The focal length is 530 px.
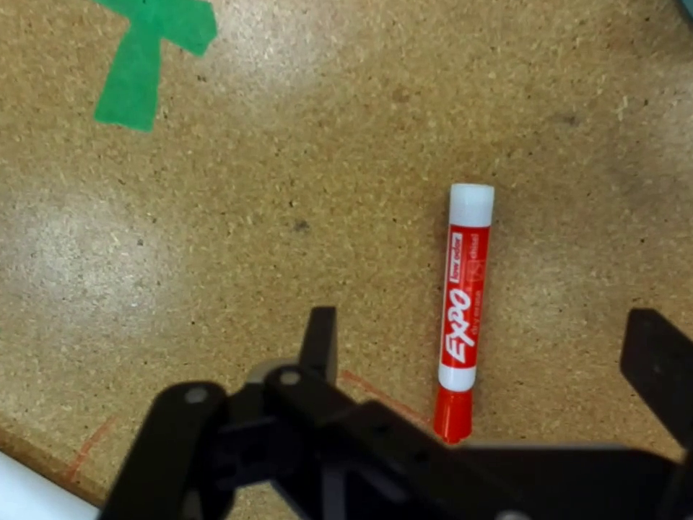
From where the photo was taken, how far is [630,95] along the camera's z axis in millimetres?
225

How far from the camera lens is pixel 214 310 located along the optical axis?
24.8cm

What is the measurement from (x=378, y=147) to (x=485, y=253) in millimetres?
65

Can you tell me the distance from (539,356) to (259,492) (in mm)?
157

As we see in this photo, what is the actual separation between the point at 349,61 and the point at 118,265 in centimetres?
13.5

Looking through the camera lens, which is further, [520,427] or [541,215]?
[520,427]

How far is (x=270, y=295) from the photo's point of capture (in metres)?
0.247

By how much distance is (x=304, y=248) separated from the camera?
242 mm

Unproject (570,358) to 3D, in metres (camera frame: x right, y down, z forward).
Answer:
(0.111, 0.049, 0.255)

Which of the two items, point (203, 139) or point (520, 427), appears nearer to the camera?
point (203, 139)

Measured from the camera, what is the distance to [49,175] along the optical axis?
23.3 cm

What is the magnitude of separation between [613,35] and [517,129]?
0.056m

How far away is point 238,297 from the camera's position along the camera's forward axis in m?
0.247

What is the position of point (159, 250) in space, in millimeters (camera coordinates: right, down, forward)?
(-82, -4, 242)

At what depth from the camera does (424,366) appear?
0.256 metres

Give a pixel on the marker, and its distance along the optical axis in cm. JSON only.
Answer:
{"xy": [463, 296], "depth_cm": 23.1}

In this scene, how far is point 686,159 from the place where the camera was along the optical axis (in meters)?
0.232
